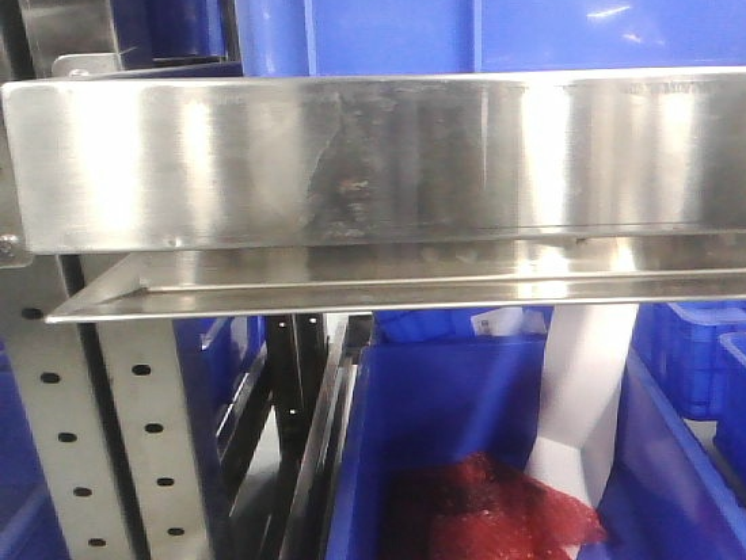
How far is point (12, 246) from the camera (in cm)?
40.6
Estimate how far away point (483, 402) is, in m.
0.91
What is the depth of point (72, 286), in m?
0.42
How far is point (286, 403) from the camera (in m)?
1.28
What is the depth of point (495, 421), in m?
0.91
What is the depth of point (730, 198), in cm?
28.0
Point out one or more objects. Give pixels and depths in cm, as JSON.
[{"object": "perforated steel shelf post", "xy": [113, 418], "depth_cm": 46.0}, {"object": "blue bin with red bag", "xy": [410, 402], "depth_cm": 90.7}, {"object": "blue crate", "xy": [682, 342], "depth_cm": 101.3}]
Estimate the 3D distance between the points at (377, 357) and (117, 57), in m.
0.58
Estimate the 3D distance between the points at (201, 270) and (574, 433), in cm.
69.9
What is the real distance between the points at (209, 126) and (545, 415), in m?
0.74
